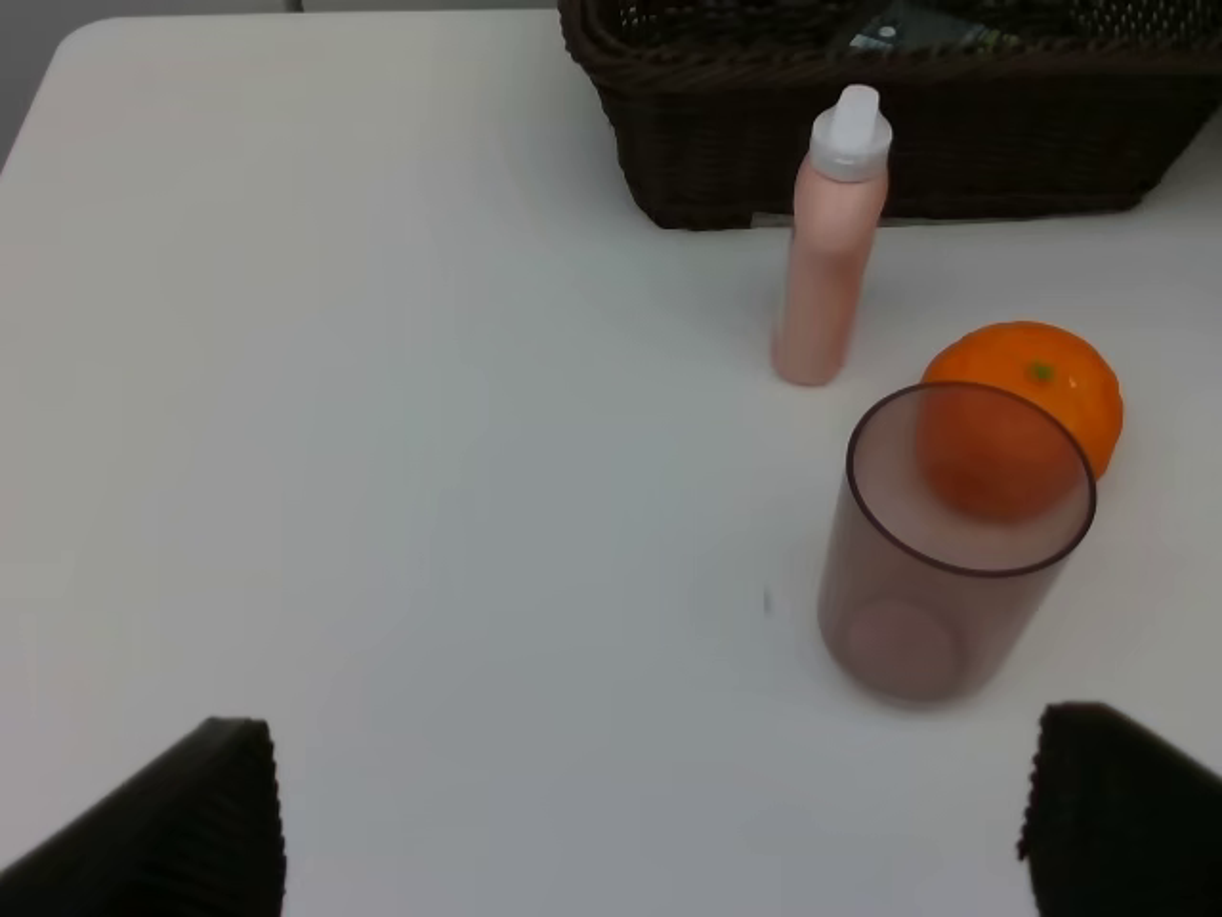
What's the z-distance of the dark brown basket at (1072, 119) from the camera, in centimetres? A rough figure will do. 48
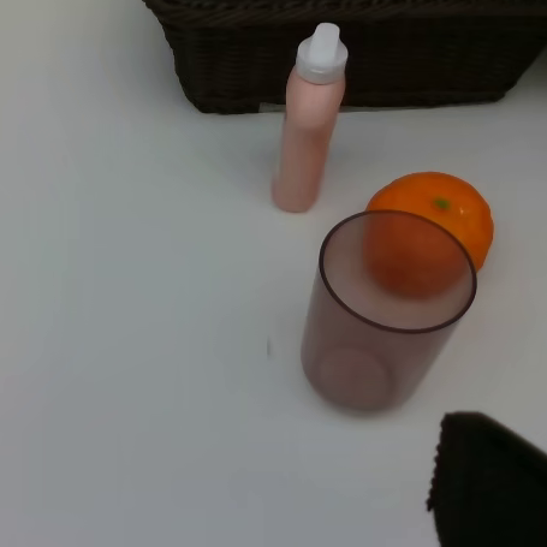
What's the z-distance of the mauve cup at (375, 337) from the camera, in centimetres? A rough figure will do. 32
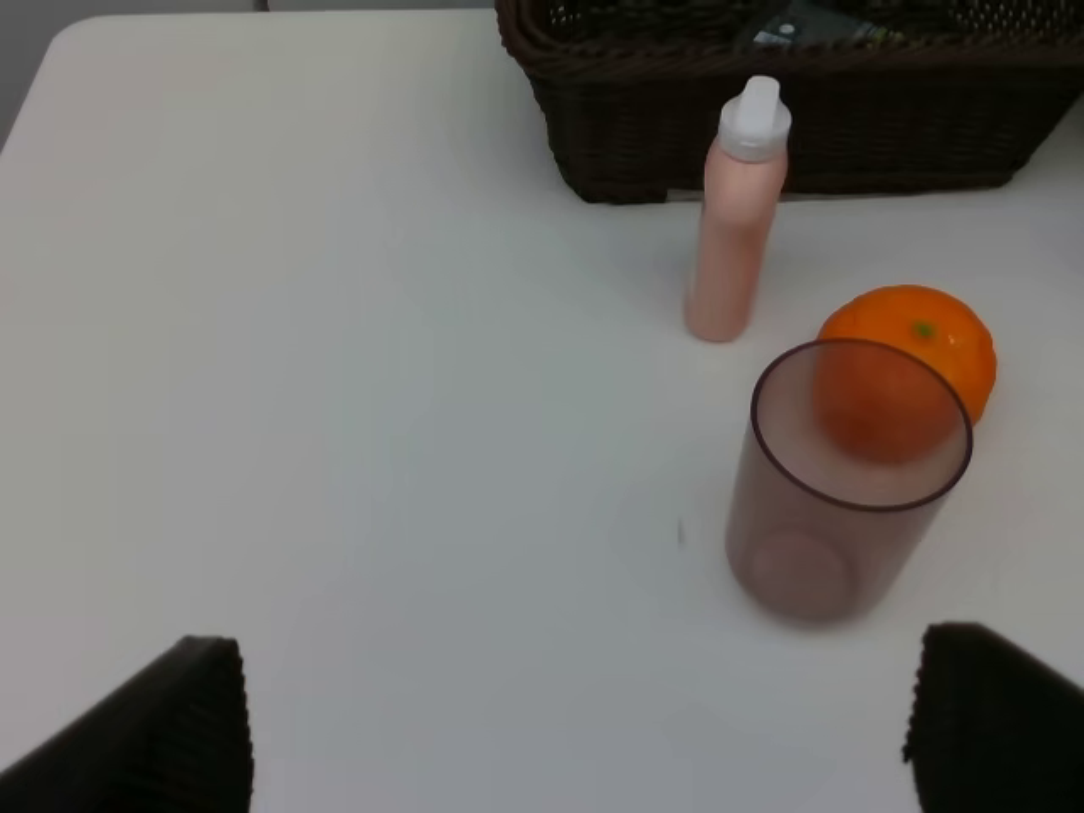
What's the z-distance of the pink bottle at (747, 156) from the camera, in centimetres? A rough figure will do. 41
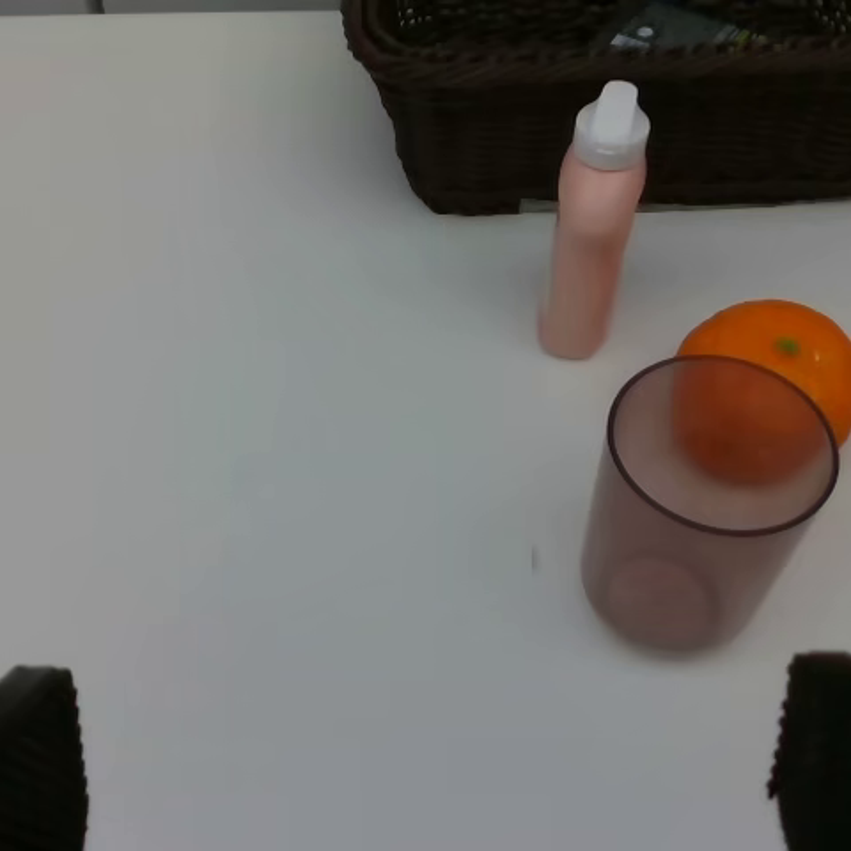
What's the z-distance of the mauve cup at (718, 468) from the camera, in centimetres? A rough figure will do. 38
